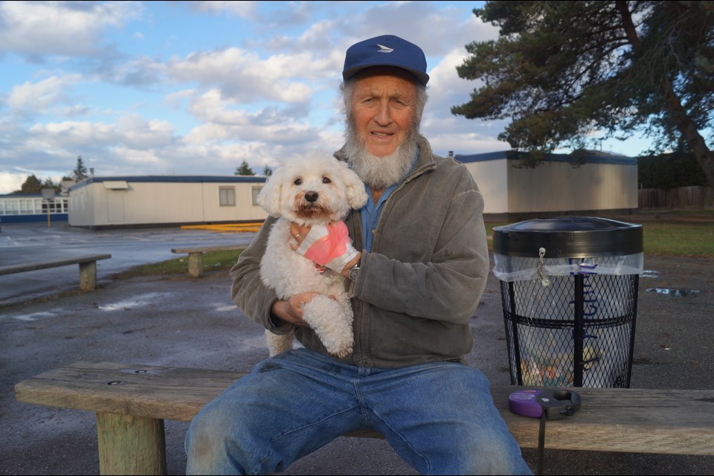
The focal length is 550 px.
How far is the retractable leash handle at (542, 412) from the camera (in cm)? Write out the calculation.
Edge pixels: (541, 388), (541, 474)
Physical size ≈ 33.7 cm
Apparent size = 474 - 388 = 86 px
Depth = focal length * physical size / apparent size = 550 * 33.7 / 86 = 215.5 cm
